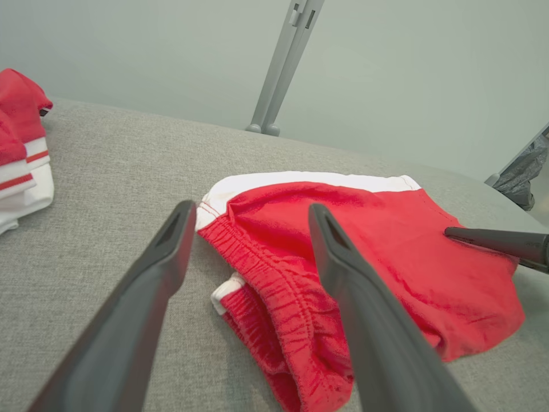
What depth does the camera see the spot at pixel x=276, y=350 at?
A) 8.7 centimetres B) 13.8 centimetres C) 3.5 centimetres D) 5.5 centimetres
B)
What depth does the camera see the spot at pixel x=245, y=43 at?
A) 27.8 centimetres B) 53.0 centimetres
B)
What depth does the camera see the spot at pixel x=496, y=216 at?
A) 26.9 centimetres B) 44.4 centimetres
B)
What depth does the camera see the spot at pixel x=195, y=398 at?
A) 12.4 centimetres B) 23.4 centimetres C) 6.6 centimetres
A)
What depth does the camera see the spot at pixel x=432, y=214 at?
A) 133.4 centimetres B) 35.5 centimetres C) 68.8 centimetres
B)
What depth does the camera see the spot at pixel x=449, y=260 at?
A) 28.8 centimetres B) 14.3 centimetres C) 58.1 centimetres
A)
